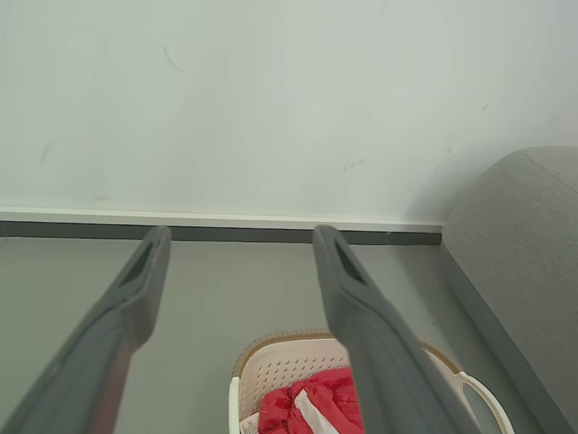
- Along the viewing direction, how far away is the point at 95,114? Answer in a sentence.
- The camera is 550mm from the point at 95,114.
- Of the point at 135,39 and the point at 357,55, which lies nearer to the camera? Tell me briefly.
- Looks like the point at 135,39.
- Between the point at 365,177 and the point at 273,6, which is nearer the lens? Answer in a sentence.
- The point at 273,6 is closer.
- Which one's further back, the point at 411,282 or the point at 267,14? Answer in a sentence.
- The more distant is the point at 411,282.
